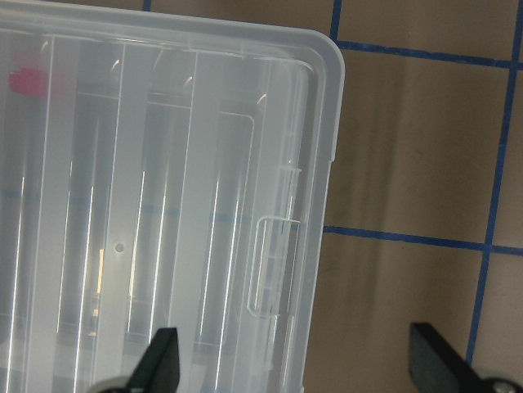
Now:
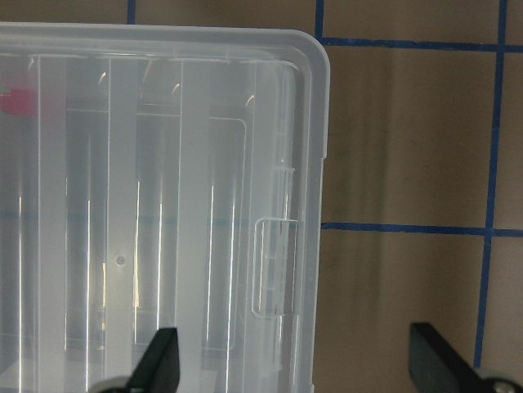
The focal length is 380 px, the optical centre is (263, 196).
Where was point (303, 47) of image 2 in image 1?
[320, 49]
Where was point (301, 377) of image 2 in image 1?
[292, 378]
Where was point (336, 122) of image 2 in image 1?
[344, 126]
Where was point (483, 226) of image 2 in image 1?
[482, 241]
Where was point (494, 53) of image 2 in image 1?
[507, 70]
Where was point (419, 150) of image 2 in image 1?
[425, 161]
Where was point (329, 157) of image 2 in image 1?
[336, 161]
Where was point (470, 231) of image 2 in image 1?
[469, 245]
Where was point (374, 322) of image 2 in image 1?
[367, 328]
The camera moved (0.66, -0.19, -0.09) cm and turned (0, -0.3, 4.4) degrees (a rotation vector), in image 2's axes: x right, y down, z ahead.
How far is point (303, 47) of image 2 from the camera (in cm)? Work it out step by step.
In image 1: (320, 49)
Lens distortion: small
Corrected for the turn = (320, 49) rotated by (0, 0.3, -4.4) degrees = (311, 45)
Shift in x = 311 − 303 = 8 px, too small to triangulate
Estimated depth ≈ 32.0 cm
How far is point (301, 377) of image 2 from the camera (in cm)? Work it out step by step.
In image 1: (292, 378)
Lens distortion: small
Corrected for the turn = (292, 378) rotated by (0, 0.3, -4.4) degrees = (308, 375)
Shift in x = 308 − 301 = 7 px, too small to triangulate
Estimated depth ≈ 35.1 cm
